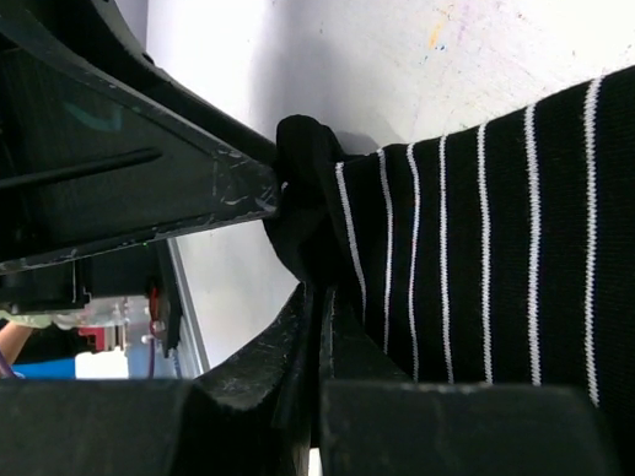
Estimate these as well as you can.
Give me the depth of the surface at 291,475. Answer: about 2.6 in
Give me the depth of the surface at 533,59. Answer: about 3.4 in
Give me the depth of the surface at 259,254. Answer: about 9.2 in
